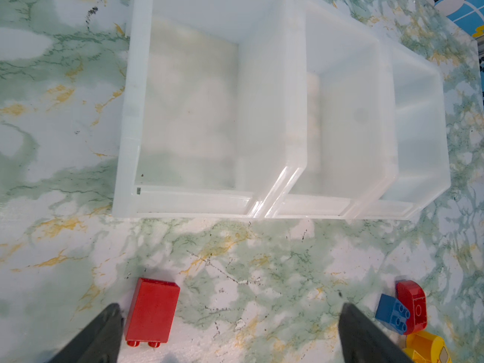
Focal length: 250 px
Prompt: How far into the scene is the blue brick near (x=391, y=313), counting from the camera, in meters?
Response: 0.318 m

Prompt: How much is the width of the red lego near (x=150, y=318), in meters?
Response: 0.034 m

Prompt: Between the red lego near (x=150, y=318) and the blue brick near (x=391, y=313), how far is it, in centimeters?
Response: 30.2 cm

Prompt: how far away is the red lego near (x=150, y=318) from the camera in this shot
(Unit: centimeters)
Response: 19.0 cm

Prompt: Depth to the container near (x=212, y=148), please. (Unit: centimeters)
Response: 24.1 cm

